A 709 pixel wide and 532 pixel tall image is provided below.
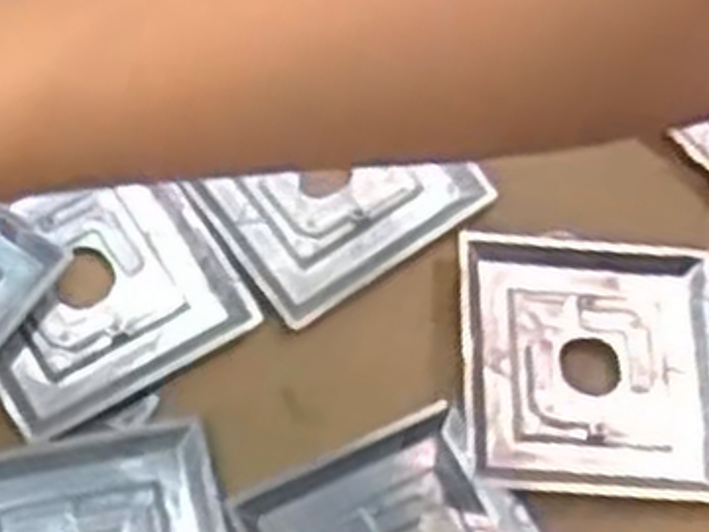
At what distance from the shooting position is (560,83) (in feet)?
1.082

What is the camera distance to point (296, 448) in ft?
1.613

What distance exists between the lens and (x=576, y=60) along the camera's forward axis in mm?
326

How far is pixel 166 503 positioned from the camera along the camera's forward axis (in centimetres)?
46.8

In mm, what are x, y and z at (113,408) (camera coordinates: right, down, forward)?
(-80, 47, 477)

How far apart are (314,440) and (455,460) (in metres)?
0.047

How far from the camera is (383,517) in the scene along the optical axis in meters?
0.475

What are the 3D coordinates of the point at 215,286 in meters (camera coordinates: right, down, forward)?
(-0.047, 0.007, 0.496)

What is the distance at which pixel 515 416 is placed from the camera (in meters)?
0.494

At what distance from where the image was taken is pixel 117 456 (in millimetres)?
471

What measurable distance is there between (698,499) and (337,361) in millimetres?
126

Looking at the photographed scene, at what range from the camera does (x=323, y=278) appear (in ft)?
1.661

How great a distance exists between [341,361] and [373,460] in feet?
0.120

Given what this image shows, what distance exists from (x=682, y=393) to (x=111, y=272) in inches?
7.72

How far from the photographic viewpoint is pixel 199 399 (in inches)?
19.15

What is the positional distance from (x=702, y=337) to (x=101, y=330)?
0.672 ft

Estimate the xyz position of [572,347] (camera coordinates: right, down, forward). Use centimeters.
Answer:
(7.2, 2.8, 50.6)
